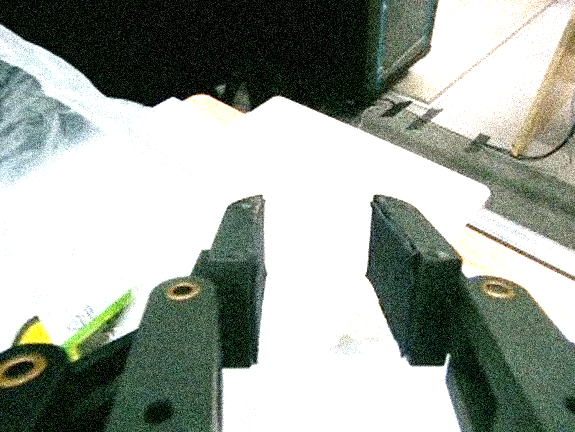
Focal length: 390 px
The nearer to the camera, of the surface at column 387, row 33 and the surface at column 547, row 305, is the surface at column 547, row 305.
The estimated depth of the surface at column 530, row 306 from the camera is 0.065 meters.
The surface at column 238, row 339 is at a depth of 0.077 meters.
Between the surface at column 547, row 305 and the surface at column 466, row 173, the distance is 1.211 meters.
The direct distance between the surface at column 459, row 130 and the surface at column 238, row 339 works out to 1.823 meters.
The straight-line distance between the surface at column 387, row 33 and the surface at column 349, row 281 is 1.505 meters.
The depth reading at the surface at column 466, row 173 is 1.505 meters.
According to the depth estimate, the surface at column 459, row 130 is 1.686 meters from the camera.
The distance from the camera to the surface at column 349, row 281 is 0.418 meters.
